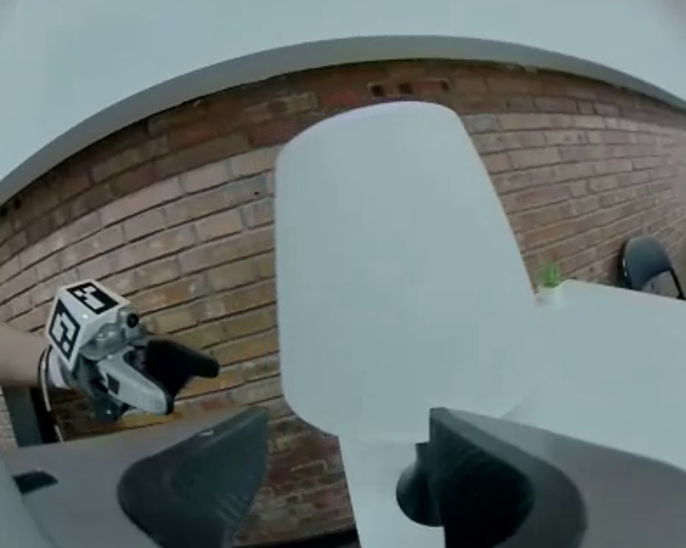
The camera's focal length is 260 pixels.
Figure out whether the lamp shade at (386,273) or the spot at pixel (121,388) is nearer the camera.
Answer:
The nearer one is the lamp shade at (386,273).
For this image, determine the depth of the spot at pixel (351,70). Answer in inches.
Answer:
It's 22.2 in away.
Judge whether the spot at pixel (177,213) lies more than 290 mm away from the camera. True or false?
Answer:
true
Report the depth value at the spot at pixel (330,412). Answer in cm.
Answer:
13.0 cm from the camera.
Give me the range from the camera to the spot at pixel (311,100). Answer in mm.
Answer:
That's 564 mm.
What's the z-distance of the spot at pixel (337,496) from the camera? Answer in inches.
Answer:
Its depth is about 27.2 in.
